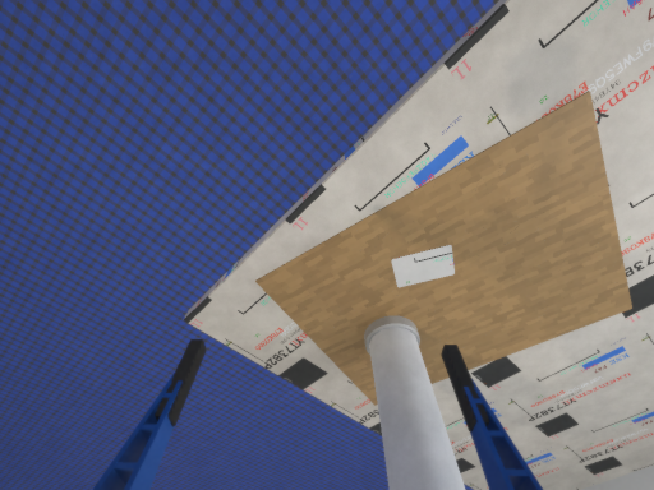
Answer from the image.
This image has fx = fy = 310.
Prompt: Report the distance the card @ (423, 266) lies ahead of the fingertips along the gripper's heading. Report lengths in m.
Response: 0.274 m forward.

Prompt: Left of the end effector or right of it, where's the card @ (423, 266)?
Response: Right for the card @ (423, 266).

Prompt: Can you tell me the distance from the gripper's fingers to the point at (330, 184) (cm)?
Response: Something like 28.0 cm.

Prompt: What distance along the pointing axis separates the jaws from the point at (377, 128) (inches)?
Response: 11.1 in more.

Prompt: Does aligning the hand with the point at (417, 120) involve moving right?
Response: Yep.

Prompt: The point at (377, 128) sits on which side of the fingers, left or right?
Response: Right, that's it.

